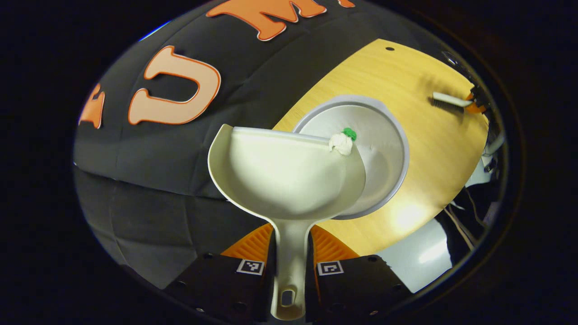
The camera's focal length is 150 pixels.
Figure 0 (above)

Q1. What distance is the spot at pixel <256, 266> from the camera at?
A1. 2.4 inches.

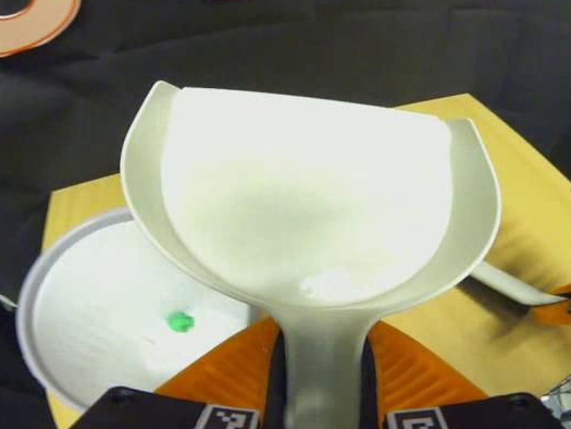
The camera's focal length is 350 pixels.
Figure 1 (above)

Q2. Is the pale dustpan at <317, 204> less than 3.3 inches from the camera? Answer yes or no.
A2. No.

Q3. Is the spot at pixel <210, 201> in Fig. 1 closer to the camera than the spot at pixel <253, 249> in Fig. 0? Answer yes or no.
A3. No.

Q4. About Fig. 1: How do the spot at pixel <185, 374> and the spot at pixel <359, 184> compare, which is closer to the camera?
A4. The spot at pixel <185, 374>.

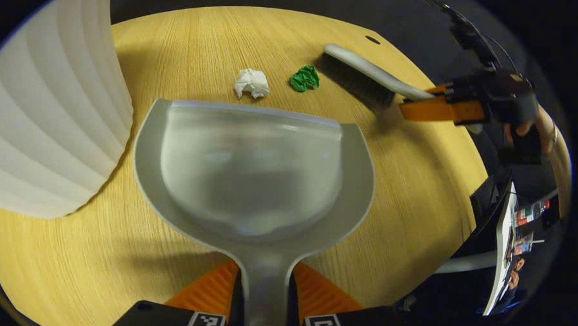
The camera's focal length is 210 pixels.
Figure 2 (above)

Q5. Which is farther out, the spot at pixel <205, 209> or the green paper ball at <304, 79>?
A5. The green paper ball at <304, 79>.

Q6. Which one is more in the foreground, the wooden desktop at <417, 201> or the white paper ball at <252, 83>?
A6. The white paper ball.

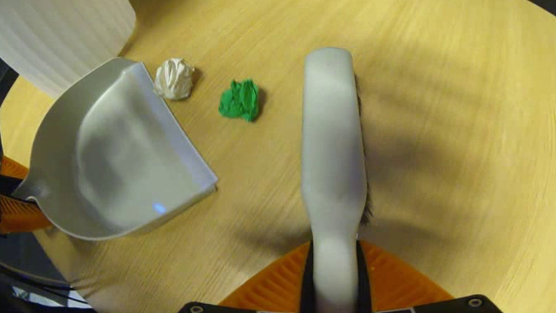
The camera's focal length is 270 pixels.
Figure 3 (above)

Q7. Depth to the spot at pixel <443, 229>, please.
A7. 5.6 inches.

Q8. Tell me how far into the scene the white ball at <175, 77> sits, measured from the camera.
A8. 7.7 inches.

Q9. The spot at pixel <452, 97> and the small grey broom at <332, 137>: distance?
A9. 4.6 inches.

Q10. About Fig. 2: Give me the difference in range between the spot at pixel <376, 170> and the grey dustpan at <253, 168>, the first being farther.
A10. 2.1 inches.

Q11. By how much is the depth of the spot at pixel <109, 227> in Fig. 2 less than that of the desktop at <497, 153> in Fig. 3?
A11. 1.8 inches.

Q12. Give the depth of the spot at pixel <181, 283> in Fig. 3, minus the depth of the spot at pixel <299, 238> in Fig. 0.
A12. 2.5 inches.

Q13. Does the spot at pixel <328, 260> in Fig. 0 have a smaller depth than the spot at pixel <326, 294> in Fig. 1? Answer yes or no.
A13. Yes.

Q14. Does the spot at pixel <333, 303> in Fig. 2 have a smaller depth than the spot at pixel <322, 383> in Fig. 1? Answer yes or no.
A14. Yes.

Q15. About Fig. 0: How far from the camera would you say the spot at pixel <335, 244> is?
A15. 3.5 inches.

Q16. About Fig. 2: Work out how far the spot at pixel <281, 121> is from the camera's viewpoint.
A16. 6.9 inches.

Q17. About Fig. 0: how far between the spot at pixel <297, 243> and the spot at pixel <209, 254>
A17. 2.6 inches.

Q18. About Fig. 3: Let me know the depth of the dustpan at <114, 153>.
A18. 8.2 inches.

